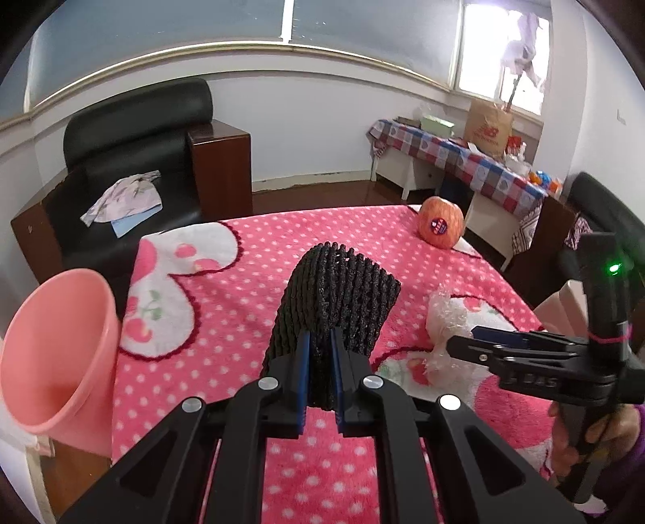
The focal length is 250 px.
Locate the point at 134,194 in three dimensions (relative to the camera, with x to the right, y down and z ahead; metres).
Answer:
(-0.656, -0.281, 0.659)

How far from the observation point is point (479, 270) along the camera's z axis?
1.040 feet

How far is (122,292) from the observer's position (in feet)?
2.088

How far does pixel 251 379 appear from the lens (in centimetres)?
18.8

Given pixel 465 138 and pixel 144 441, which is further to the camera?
pixel 465 138

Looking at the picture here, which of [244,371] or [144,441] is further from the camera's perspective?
[244,371]

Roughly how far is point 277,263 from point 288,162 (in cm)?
143.2

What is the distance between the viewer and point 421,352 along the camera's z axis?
0.222 meters

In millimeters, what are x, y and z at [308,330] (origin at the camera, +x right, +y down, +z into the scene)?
(-6, 28, 123)

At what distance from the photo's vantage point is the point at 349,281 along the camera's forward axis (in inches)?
5.54

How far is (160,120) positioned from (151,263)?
101.7 cm

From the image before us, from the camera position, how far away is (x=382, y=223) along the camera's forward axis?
1.248 ft

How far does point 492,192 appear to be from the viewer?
1.046 m

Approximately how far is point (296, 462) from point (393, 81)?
2036 millimetres

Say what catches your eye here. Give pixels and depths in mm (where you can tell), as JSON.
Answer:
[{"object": "pink plastic bin", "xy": [60, 355]}, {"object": "pink dotted blanket", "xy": [225, 282], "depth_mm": 264}, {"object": "black foam net sleeve", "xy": [342, 298]}, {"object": "bubble wrap", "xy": [447, 319], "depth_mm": 208}, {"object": "apple", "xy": [440, 226], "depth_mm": 329}]

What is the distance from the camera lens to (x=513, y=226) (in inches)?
40.25

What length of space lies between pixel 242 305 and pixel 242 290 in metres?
0.023

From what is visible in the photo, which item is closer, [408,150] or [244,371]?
[244,371]
